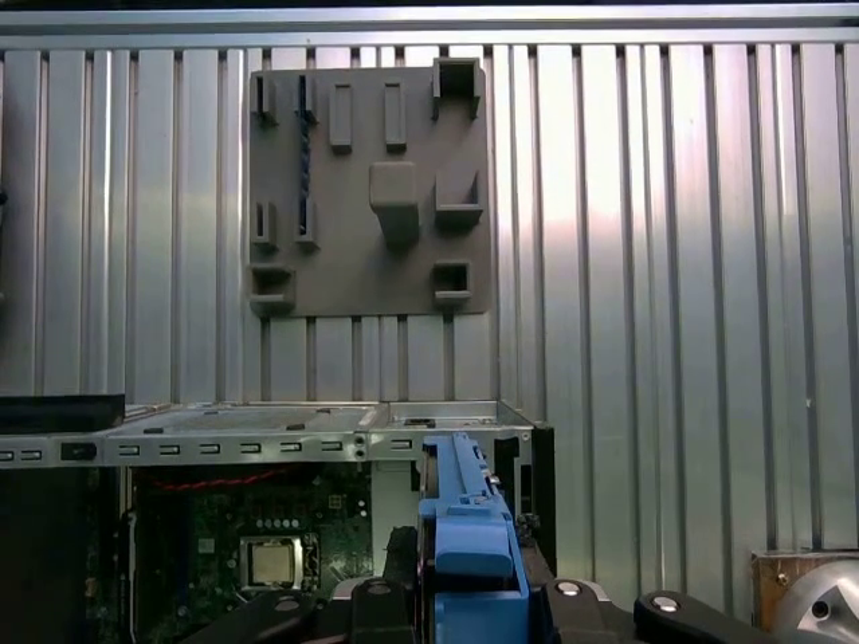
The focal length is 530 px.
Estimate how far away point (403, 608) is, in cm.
10.1
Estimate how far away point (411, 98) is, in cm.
45.7
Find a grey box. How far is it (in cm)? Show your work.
Pixel: (324, 247)
Edges: (365, 70), (371, 314)
Apparent size = √((371 − 365)² + (314 − 70)²) = 244 px
True size ≈ 21.2 cm
Distance = focal length × true size / apparent size = 530 × 21.2 / 244 = 46.0 cm
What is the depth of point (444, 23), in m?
0.47
